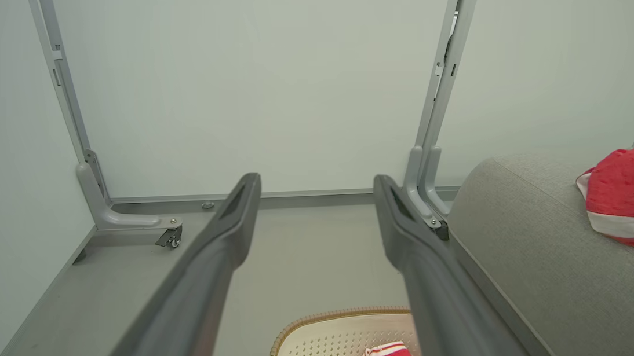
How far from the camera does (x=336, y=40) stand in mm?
716

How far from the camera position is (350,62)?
2.464ft

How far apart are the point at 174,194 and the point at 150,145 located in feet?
0.543

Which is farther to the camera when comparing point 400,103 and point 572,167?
point 400,103

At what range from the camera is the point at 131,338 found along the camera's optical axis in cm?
5.4

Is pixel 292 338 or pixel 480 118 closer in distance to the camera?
pixel 292 338

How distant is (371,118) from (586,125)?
833 millimetres

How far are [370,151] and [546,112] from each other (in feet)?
2.051

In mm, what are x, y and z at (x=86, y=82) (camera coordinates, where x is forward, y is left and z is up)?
(643, 554, 230)

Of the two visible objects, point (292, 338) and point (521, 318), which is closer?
point (292, 338)

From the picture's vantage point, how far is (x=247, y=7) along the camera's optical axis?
639 millimetres

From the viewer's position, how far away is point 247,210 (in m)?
0.089

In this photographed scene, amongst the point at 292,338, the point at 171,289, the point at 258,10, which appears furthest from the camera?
the point at 258,10

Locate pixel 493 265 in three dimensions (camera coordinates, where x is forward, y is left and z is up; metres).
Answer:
(0.599, -0.366, -0.183)

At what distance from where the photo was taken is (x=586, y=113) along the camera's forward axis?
99.1 cm

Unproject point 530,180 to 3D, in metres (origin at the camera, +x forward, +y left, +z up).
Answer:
(0.561, -0.419, -0.004)

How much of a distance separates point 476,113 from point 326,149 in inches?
19.43

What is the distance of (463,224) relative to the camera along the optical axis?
691 millimetres

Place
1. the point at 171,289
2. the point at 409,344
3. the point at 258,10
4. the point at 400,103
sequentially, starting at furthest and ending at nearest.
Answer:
the point at 400,103
the point at 258,10
the point at 409,344
the point at 171,289

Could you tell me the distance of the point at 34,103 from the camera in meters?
0.485

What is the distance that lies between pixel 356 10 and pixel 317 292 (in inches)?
27.42

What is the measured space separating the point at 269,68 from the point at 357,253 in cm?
55.3

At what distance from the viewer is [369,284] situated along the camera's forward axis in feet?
2.353
